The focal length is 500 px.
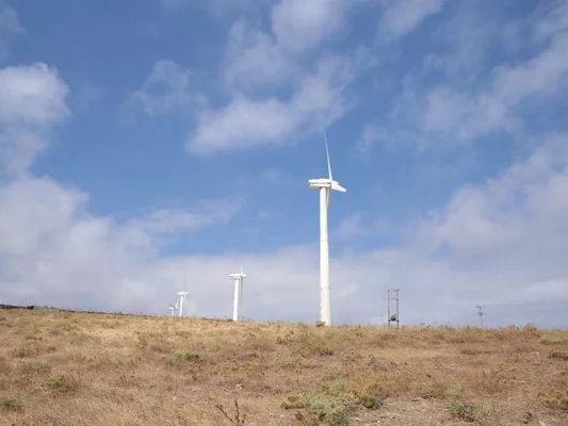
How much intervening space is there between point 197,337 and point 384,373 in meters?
14.3

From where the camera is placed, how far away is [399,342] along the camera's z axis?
24.6m

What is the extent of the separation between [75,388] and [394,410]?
1054cm

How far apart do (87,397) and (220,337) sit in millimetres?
13737

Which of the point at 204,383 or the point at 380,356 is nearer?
the point at 204,383

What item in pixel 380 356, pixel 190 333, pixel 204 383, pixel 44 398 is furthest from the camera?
pixel 190 333

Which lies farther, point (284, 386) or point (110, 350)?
point (110, 350)

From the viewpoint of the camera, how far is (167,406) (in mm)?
13474

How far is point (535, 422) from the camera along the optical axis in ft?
39.3

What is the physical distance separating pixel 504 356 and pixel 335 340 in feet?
26.7

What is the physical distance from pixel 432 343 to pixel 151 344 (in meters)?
14.1

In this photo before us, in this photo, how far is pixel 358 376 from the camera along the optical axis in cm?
1662

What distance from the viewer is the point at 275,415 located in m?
12.8

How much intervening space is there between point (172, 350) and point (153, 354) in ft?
3.61

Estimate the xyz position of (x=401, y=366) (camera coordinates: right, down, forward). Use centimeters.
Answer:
(433, 571, 1836)

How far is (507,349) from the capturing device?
2183cm

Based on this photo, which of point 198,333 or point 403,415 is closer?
point 403,415

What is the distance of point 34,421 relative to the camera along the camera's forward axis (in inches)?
471

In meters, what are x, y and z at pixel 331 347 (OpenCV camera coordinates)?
(2.26, 6.36, 23.39)

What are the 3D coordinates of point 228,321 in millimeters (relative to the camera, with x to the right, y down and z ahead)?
(-4391, 8606, 39455)

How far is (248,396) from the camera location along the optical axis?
50.5ft

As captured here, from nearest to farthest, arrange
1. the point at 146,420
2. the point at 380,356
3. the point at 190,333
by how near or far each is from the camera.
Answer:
the point at 146,420
the point at 380,356
the point at 190,333

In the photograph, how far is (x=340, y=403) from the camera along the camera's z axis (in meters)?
12.7
